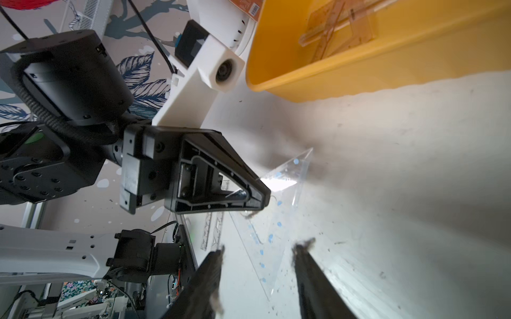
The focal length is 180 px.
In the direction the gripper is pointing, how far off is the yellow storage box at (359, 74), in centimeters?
about 7.5cm
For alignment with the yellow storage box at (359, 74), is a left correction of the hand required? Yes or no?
no
